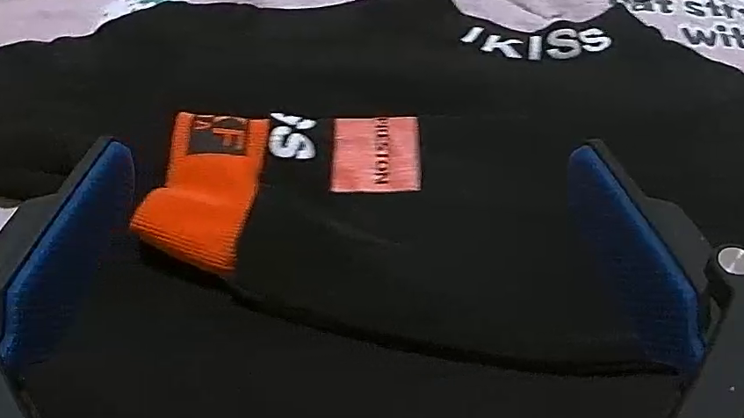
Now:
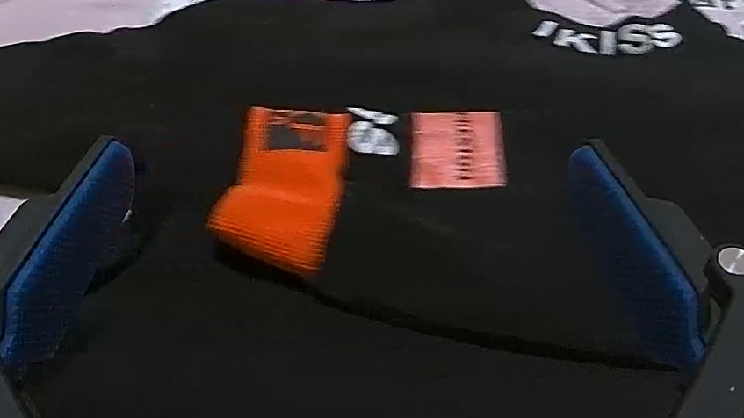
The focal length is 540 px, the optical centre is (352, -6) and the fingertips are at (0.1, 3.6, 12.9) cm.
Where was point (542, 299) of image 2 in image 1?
[454, 303]
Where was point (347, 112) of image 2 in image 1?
[268, 118]
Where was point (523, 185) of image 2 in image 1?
[457, 189]
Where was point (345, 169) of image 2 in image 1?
[263, 172]
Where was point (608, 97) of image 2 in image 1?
[545, 100]
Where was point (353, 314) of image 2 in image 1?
[266, 314]
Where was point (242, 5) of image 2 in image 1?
[177, 14]
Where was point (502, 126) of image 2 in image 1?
[419, 132]
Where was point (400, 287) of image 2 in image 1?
[312, 288]
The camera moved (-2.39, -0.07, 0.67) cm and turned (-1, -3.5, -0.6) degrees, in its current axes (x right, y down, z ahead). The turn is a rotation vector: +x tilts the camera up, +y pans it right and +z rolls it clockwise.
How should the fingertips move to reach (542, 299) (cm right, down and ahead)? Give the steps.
Match in image 1: (454, 303)
Lens distortion: too large to triangulate
Depth by eye ≈ 17.0 cm
Right of the camera ≈ 7.2 cm
Down from the camera ≈ 11.5 cm
From the fingertips = (right, down, depth) - fingertips = (7.2, 11.5, 17.0) - (0.1, 3.6, 12.9) = (7.1, 7.9, 4.1) cm
Between the fingers? no
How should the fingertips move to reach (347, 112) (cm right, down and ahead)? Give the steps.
Match in image 1: (268, 118)
Lens distortion: small
Corrected for the turn = (268, 118) rotated by (1, 3.5, 0.6) degrees = (301, 107)
Shift in x = 301 - 347 = -46 px
Pixels from centre = 301 - 352 = -51 px
Depth = (focal length × move right - pixels from centre × move ahead) / shift = (540 × (-2.39) - (-51) × 0.67) / (-46) = (-1290.6 - (-34.17)) / (-46) = -1256.43 / (-46) = 27.3 cm
Right of the camera = (x - centre x) × depth / focal length = (347 - 352) × 27.3 / 540 = -0.3 cm
Down from the camera = (y - centre y) × depth / focal length = (112 - (-6)) × 27.3 / 540 = 6.0 cm
From the fingertips = (right, down, depth) - fingertips = (-0.3, 6.0, 27.3) - (0.1, 3.6, 12.9) = (-0.4, 2.4, 14.4) cm
Between the fingers? no
